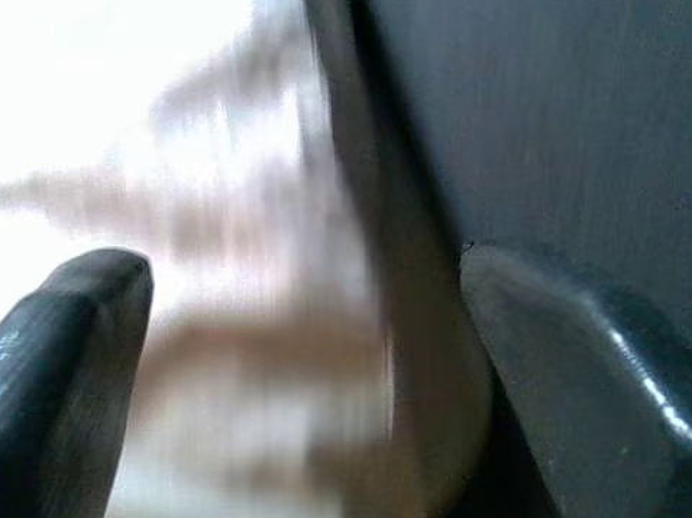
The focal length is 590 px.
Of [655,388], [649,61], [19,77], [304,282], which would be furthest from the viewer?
[19,77]

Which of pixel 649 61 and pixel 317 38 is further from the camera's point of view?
pixel 317 38

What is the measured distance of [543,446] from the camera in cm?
8.4

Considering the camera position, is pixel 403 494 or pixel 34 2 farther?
pixel 34 2

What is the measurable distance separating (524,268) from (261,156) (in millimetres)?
124

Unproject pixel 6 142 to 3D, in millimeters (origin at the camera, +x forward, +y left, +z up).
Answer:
(191, 118, 40)

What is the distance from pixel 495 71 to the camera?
216 millimetres

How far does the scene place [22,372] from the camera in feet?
0.20

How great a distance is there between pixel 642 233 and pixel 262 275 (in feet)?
0.34

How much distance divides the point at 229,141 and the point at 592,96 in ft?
0.37

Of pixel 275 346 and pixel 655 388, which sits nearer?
pixel 655 388

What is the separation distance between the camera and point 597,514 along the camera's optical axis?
0.242ft

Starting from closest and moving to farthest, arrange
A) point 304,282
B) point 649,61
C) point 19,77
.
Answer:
point 649,61, point 304,282, point 19,77

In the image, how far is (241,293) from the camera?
0.17 meters

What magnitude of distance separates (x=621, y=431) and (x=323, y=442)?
10.7 cm

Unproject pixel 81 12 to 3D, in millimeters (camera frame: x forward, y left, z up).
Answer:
(226, 109, 102)

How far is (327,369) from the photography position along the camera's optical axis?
16.9 cm

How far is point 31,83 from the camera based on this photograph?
0.672ft

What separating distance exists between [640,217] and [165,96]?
15.7 centimetres

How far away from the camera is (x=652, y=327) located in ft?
0.22

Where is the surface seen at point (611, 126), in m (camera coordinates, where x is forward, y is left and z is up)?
(0.158, -0.071, 0.036)

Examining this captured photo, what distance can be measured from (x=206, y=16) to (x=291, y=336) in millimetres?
140

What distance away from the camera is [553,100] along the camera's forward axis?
0.18m
